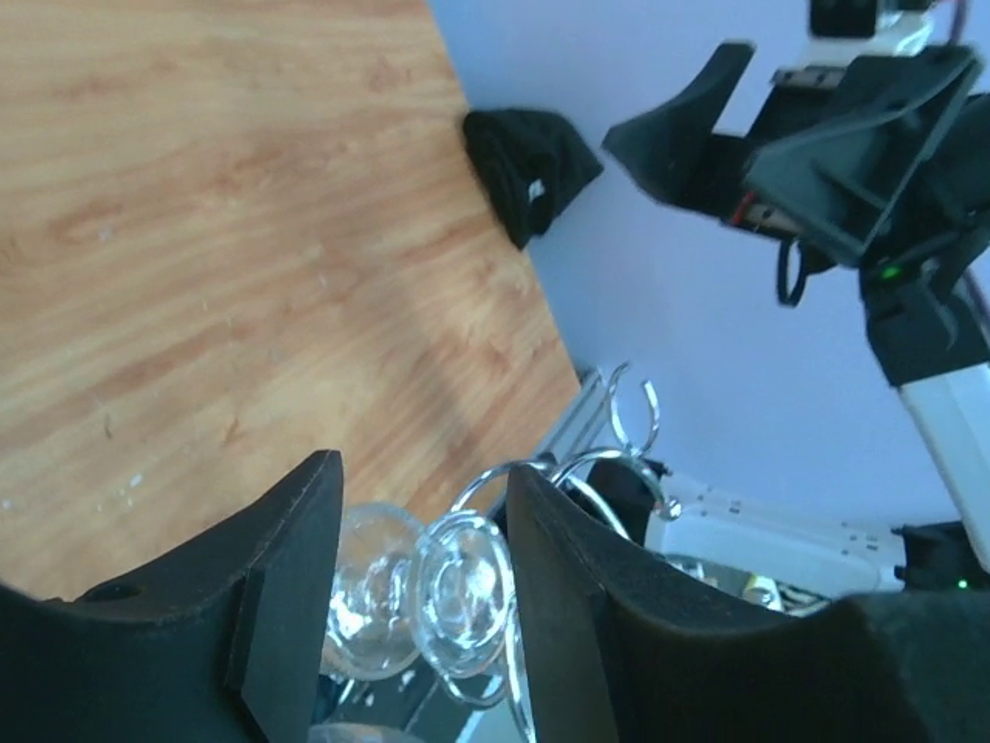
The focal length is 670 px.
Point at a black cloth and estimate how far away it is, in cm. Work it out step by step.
Position in the image: (535, 166)
Edge pixels: (492, 110), (562, 211)
Size in the image = √((562 − 492)² + (211 − 110)²) = 123 px
Physical size ≈ 14.6 cm
Distance from the camera = focal length × physical size ÷ size in the image = 670 × 14.6 ÷ 123 = 79.5 cm
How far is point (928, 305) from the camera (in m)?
0.40
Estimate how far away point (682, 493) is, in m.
0.60
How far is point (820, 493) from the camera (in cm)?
85.6
